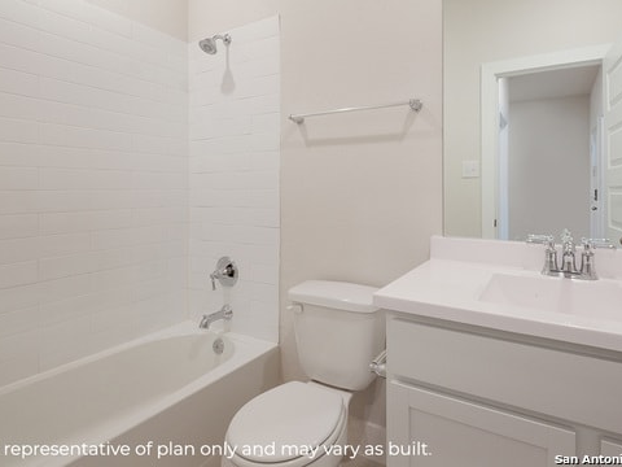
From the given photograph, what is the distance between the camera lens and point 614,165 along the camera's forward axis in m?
1.11

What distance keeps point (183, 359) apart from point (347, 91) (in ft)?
5.09

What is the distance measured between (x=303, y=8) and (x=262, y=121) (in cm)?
54

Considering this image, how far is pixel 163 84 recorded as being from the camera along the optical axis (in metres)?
2.03

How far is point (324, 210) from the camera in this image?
1.69m

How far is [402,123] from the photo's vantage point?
147cm

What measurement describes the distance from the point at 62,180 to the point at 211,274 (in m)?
0.77

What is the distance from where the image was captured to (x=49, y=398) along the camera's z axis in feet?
5.20

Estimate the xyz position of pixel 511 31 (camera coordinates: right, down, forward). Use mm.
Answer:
(718, -721, 1254)

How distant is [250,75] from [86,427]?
5.70 feet

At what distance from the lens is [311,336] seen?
1.49 meters

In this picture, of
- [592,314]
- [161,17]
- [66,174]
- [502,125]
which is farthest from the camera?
[161,17]

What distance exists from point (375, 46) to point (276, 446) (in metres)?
1.50

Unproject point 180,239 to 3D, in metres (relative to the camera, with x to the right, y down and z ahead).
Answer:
(-0.72, 0.03, 2.15)

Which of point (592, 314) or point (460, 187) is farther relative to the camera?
point (460, 187)

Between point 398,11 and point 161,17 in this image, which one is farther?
point 161,17

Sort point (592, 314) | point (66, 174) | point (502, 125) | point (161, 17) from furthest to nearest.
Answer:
point (161, 17) > point (66, 174) > point (502, 125) > point (592, 314)

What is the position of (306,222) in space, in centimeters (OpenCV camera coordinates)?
(-1, -5, 175)

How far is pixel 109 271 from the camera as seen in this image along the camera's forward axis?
1846mm

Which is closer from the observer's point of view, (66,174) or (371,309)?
(371,309)

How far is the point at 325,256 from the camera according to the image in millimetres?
1702

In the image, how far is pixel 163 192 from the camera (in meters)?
2.05

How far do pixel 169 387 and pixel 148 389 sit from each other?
10 centimetres
